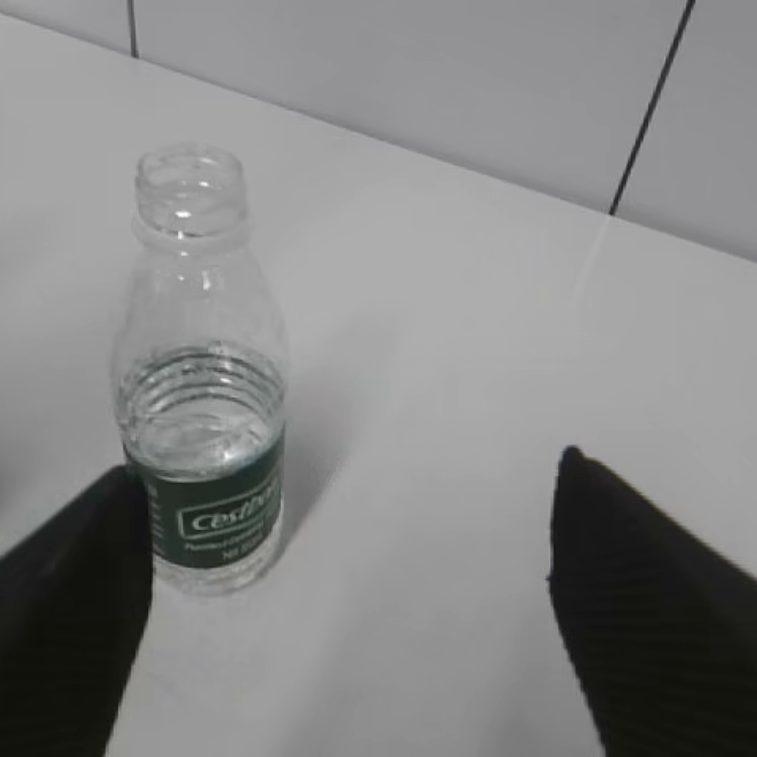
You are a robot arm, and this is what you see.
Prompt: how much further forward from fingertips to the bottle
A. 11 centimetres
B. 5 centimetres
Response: A

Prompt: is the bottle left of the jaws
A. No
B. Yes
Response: B

